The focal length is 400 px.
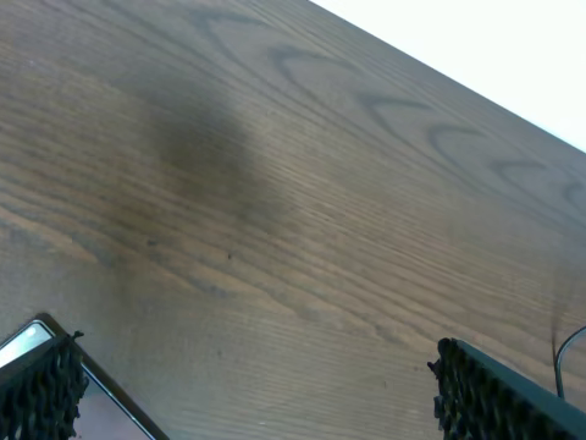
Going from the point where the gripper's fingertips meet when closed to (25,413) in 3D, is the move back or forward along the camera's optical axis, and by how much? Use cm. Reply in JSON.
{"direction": "back", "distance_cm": 2.6}

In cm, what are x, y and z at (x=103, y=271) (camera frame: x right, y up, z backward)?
(-13.5, -3.7, -27.4)

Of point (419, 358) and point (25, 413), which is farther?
point (419, 358)

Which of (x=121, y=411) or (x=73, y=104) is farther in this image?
(x=73, y=104)

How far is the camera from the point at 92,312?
0.264 metres

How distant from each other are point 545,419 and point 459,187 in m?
0.450

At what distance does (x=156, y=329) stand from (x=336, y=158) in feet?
0.772

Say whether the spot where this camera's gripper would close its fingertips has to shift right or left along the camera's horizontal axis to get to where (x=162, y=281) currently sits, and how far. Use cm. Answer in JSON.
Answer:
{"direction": "left", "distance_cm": 9.1}

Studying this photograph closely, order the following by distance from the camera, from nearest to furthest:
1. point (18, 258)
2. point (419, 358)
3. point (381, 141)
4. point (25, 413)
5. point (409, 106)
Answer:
point (25, 413), point (18, 258), point (419, 358), point (381, 141), point (409, 106)

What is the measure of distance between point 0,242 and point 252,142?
21.2cm

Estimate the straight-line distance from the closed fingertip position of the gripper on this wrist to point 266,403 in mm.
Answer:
231

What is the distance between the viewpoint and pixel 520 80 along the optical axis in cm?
52.7

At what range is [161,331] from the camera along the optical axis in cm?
28.1

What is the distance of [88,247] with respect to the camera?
10.81 inches

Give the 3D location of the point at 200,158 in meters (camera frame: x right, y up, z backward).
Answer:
(-0.079, 0.053, -0.336)

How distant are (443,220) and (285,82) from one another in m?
0.229

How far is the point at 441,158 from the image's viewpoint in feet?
1.573

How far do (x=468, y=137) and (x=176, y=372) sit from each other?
44.1cm

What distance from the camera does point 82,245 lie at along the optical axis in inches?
10.75

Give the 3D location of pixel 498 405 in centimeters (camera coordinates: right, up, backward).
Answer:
(3.7, -3.4, -7.3)

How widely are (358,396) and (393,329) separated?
71 millimetres

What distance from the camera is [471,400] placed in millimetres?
83

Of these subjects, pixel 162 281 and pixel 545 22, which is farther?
pixel 545 22

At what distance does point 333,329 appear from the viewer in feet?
1.134

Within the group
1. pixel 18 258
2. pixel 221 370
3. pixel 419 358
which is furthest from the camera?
pixel 419 358

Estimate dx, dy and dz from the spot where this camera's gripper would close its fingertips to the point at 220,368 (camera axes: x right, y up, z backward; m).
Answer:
(-0.048, -0.077, -0.197)

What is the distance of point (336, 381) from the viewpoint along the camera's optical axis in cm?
33.2
